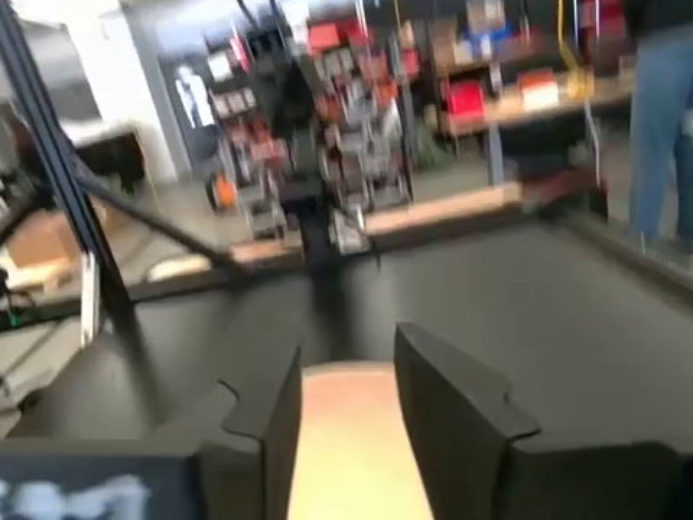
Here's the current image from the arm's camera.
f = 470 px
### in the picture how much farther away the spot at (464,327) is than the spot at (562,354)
0.069 m

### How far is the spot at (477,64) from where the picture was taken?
3.704 m

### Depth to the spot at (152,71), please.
4.307 m

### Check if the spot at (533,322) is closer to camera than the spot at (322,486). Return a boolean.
false

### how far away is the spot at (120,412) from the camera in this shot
0.480 m

